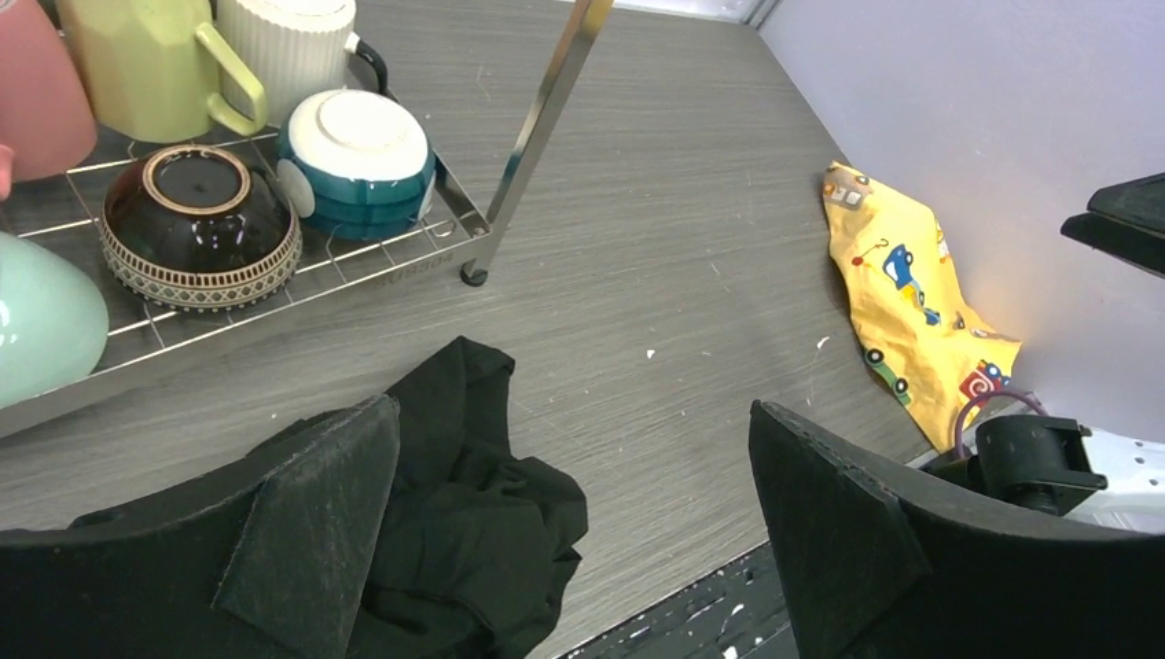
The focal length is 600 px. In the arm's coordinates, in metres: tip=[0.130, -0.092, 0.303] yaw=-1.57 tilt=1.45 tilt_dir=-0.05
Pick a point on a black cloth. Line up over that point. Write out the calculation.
Black cloth: at (474, 559)
Going straight down, the gripper lands at: (426, 558)
Error right in the image ~ 0.023 m
Error up in the image ~ -0.001 m
Image right, in the arm's axes = (cos(yaw), sin(yaw)) = (cos(-1.57), sin(-1.57)) = (0.001, -1.000)
Image up, in the arm's axes = (-sin(yaw), cos(yaw)) = (1.000, 0.001)
Move = error right * image right + error up * image up = 0.023 * (0.001, -1.000) + (-0.001) * (1.000, 0.001) = (-0.001, -0.023) m
New position = tip + move = (0.130, -0.092) + (-0.001, -0.023) = (0.129, -0.115) m
Distance to move = sqrt((-0.001)**2 + (-0.023)**2) = 0.023 m
Lined up already (within 0.02 m)? 0.023 >= 0.02, so no
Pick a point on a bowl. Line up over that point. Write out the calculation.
Bowl: at (199, 223)
Going straight down, the gripper lands at: (426, 558)
Error right in the image ~ -0.152 m
Error up in the image ~ 0.166 m
Image right, in the arm's axes = (cos(yaw), sin(yaw)) = (cos(-1.57), sin(-1.57)) = (0.001, -1.000)
Image up, in the arm's axes = (-sin(yaw), cos(yaw)) = (1.000, 0.001)
Move = error right * image right + error up * image up = -0.152 * (0.001, -1.000) + 0.166 * (1.000, 0.001) = (0.166, 0.152) m
New position = tip + move = (0.130, -0.092) + (0.166, 0.152) = (0.296, 0.060) m
Distance to move = sqrt(0.166**2 + 0.152**2) = 0.225 m
Lined up already (within 0.02 m)? 0.225 >= 0.02, so no
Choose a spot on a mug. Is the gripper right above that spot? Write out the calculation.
Mug: at (151, 51)
Going straight down, the gripper lands at: (426, 558)
Error right in the image ~ -0.207 m
Error up in the image ~ 0.266 m
Image right, in the arm's axes = (cos(yaw), sin(yaw)) = (cos(-1.57), sin(-1.57)) = (0.001, -1.000)
Image up, in the arm's axes = (-sin(yaw), cos(yaw)) = (1.000, 0.001)
Move = error right * image right + error up * image up = -0.207 * (0.001, -1.000) + 0.266 * (1.000, 0.001) = (0.266, 0.207) m
New position = tip + move = (0.130, -0.092) + (0.266, 0.207) = (0.396, 0.115) m
Distance to move = sqrt(0.266**2 + 0.207**2) = 0.337 m
Lined up (within 0.02 m)? 0.337 >= 0.02, so no
